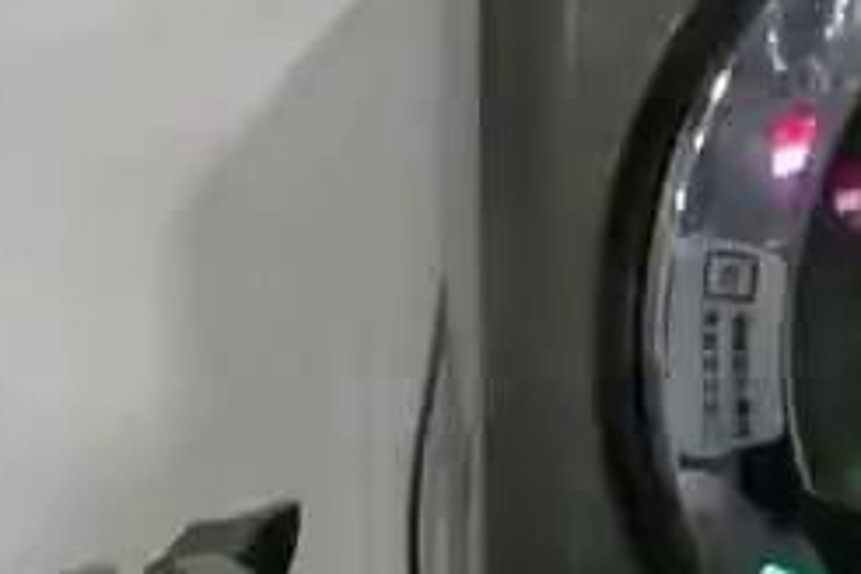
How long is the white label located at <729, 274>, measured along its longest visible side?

10.1 cm

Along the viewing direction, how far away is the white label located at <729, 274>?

55.8 cm

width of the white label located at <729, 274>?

5.2 cm

